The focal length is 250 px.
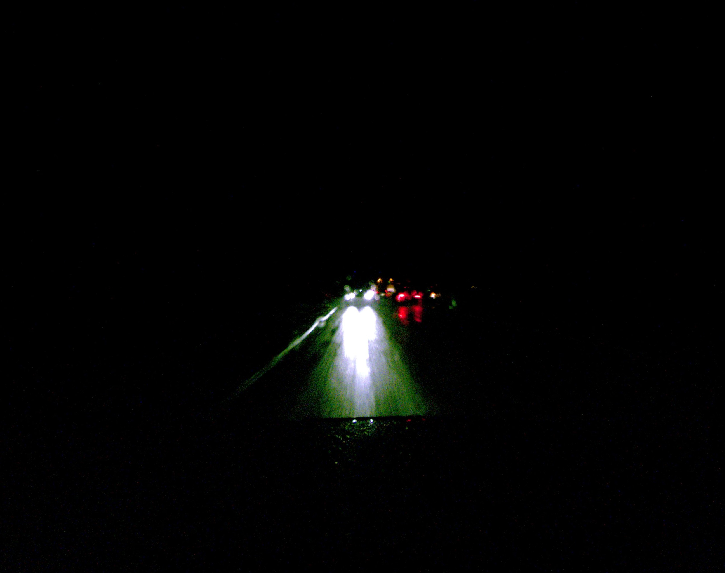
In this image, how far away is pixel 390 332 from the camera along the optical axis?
9260mm

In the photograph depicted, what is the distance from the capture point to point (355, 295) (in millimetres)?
23518

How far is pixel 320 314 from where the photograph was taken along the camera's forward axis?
14540mm

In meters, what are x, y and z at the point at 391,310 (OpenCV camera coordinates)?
(1.99, 1.50, 18.21)

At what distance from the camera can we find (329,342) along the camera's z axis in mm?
7772

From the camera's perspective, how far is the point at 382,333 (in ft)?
29.8

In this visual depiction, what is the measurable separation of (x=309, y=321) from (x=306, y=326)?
1793 millimetres

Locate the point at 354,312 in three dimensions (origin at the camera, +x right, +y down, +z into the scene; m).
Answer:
(-0.63, 1.53, 16.81)

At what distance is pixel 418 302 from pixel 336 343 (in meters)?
12.6

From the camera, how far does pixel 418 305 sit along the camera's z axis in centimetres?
2149

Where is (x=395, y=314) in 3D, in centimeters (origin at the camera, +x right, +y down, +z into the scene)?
(189, 150, 1523)

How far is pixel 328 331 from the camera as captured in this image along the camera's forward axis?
983cm

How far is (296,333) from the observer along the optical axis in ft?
28.4

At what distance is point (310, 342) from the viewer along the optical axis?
25.5 ft
